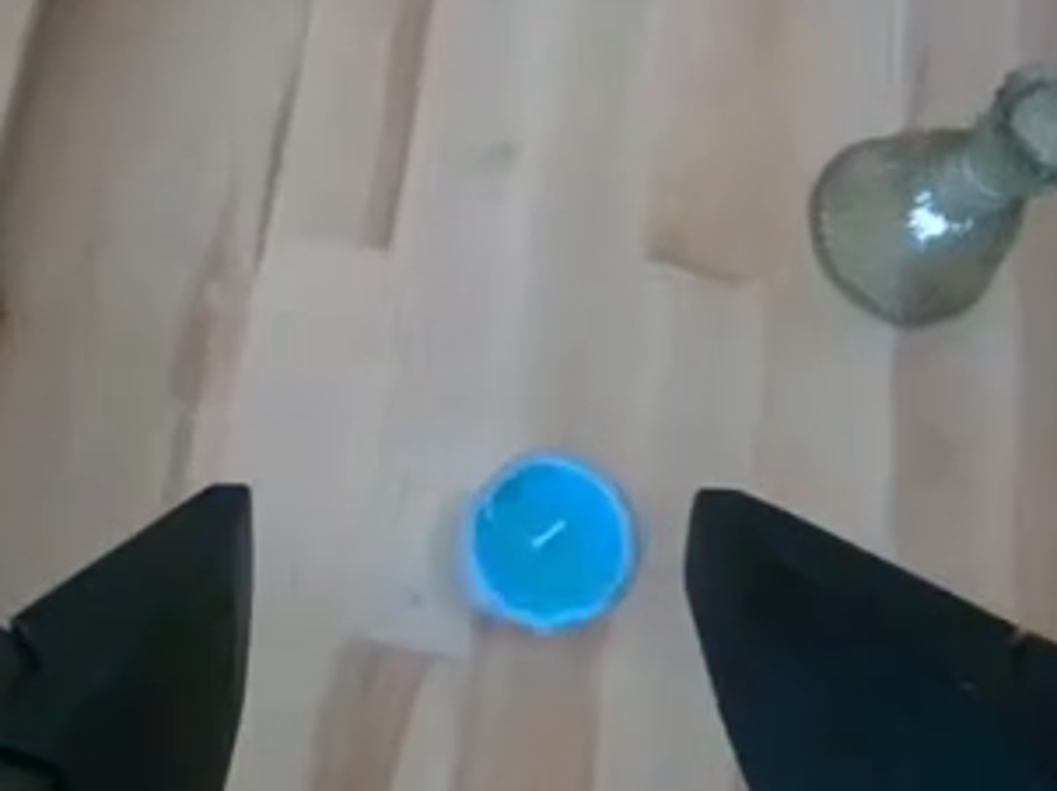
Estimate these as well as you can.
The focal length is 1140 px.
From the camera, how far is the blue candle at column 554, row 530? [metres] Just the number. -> 0.338
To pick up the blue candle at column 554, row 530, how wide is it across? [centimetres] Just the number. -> 5.0
